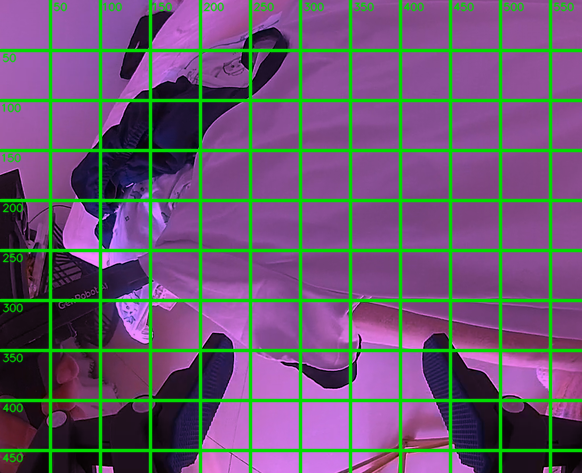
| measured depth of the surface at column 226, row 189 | 22 cm |
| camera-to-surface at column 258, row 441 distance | 70 cm |
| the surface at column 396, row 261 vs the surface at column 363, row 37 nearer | the surface at column 396, row 261 |
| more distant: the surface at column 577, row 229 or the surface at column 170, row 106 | the surface at column 170, row 106 |
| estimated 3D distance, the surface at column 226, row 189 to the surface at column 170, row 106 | 18 cm |
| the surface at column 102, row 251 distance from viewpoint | 50 cm |
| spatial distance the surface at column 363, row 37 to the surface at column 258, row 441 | 83 cm |
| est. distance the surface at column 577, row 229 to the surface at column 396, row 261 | 9 cm |
